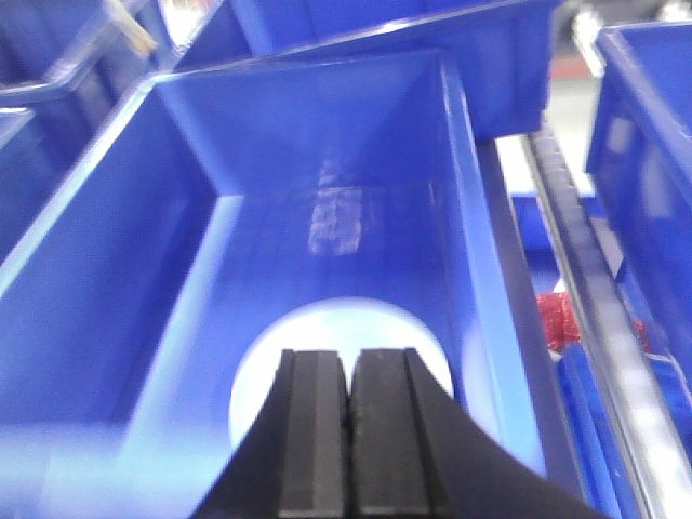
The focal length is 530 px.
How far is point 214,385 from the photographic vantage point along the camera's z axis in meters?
0.476

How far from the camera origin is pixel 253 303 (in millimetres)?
550

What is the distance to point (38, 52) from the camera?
1033 mm

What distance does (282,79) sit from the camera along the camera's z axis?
59.7 centimetres

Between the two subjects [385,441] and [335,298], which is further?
[335,298]

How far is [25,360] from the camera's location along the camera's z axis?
1.252 feet

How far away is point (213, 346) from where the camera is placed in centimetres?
51.2

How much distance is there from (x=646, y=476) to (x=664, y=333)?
0.120m

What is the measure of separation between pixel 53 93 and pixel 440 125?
0.461 metres

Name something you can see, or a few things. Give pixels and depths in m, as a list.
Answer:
- round pale white plate (336,322): 0.445 m
- deep blue crate (98,281): 0.471 m

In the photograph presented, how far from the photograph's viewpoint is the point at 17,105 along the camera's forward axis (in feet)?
2.112

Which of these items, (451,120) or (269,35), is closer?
(451,120)

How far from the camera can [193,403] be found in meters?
0.463

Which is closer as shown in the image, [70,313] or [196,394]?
[70,313]

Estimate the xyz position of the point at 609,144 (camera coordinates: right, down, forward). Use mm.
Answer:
(265, -97, 540)

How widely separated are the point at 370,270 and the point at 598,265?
22.6 centimetres

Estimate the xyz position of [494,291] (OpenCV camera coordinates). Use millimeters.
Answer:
(82, 28, 294)

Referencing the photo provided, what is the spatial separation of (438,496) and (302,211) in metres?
0.599
